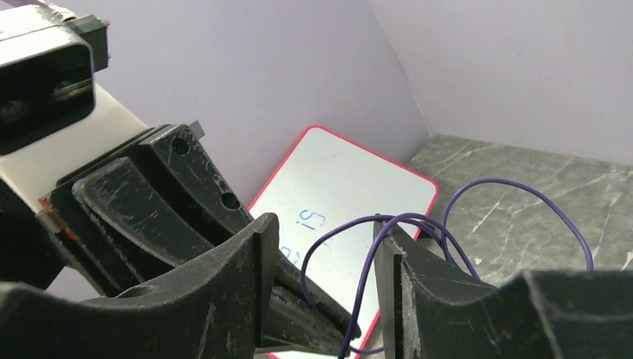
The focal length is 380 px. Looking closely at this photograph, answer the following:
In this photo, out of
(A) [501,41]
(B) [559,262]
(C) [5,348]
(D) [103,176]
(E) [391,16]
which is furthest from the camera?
(E) [391,16]

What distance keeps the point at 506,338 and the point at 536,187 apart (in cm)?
72.6

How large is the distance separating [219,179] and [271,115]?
1.960 ft

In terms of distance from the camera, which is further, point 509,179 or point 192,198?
point 509,179

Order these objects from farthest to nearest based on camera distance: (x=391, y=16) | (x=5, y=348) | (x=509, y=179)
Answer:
(x=391, y=16) > (x=509, y=179) > (x=5, y=348)

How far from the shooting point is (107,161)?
164 mm

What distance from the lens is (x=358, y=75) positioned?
84.2cm

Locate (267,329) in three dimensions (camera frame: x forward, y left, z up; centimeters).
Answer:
(16.5, 2.1, -6.4)

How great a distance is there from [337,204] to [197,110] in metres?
0.305

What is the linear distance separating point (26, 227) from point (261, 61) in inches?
21.67

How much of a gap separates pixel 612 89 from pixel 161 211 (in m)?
0.641

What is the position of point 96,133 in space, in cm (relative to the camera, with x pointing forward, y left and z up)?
(17.3, 9.7, 2.0)

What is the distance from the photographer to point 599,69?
528 mm

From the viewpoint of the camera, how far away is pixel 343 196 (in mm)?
729

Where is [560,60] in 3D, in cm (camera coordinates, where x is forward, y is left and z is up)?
(56.4, -38.0, 18.6)

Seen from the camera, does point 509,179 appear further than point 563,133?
Yes

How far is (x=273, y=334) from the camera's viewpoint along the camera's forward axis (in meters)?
0.166

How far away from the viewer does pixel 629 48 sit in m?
0.477

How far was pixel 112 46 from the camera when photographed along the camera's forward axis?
60.5 centimetres

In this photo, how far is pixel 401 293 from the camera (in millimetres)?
74

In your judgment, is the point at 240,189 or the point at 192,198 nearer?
the point at 192,198

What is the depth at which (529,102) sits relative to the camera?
66.5 centimetres

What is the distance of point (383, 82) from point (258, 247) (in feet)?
2.692
